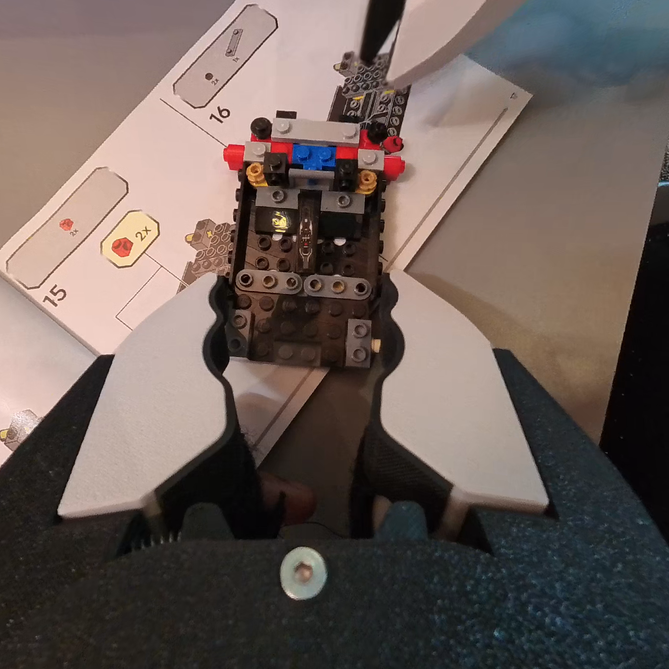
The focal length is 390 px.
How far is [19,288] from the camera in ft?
0.455

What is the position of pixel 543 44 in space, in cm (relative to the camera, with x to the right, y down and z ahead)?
(9.0, -12.8, 16.7)

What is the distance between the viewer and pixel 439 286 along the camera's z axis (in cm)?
15.2

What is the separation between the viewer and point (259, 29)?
157 millimetres

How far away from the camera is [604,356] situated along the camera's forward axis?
154mm

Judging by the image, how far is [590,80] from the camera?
0.167 metres

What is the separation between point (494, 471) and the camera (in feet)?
0.230

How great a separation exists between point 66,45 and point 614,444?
0.902 ft

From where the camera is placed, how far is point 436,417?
79 millimetres

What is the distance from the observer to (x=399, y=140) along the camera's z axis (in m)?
0.151

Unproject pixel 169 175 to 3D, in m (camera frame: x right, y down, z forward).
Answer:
(-0.067, -0.065, 0.147)

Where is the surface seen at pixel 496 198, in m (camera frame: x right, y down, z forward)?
(0.064, -0.056, 0.158)

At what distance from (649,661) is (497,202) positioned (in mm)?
143

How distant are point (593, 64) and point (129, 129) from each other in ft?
0.653

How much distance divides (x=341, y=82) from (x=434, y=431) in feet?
0.490

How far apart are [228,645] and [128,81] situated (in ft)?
0.631

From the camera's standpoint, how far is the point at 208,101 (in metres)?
0.152
